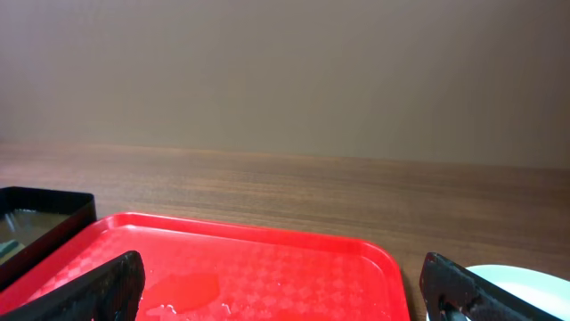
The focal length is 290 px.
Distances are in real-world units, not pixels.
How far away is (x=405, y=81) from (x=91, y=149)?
2.371 ft

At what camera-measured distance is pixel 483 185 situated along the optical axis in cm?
50.3

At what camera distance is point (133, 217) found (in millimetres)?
419

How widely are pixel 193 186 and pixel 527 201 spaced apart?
0.555m

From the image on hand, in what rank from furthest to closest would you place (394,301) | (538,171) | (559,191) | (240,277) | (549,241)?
1. (538,171)
2. (559,191)
3. (549,241)
4. (240,277)
5. (394,301)

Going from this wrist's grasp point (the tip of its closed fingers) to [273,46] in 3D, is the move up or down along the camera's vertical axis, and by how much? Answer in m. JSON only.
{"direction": "up", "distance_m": 0.250}

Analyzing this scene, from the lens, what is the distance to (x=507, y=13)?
46.6cm

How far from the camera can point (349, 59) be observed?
0.537m

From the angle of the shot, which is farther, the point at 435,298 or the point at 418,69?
the point at 418,69

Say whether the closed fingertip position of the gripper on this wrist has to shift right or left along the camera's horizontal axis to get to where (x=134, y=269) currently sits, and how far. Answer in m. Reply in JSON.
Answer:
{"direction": "left", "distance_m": 0.046}

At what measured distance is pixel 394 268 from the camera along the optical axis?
0.316 m

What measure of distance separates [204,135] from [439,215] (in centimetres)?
49.3

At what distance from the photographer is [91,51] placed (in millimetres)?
620

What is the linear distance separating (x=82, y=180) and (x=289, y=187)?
40.0 cm

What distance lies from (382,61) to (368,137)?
152mm

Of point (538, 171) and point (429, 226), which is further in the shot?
point (538, 171)

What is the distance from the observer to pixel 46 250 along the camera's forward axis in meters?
0.341

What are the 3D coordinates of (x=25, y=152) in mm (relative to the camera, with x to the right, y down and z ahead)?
(-620, -16, 690)

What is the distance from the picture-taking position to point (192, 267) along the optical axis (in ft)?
1.116

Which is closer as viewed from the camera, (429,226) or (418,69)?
(429,226)

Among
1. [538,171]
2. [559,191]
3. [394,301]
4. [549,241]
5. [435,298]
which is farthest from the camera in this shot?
[538,171]

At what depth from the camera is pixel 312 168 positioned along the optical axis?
1.897 feet

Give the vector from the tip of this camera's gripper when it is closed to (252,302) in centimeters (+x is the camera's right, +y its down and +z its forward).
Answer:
(-3.1, 11.2, 20.1)

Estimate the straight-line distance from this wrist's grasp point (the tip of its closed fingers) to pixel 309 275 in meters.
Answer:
0.253

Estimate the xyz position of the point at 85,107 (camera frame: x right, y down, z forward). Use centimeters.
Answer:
(-47.0, -12.4, 68.5)

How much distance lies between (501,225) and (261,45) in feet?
1.613

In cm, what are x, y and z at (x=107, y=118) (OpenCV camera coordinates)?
(-41.9, -9.9, 68.7)
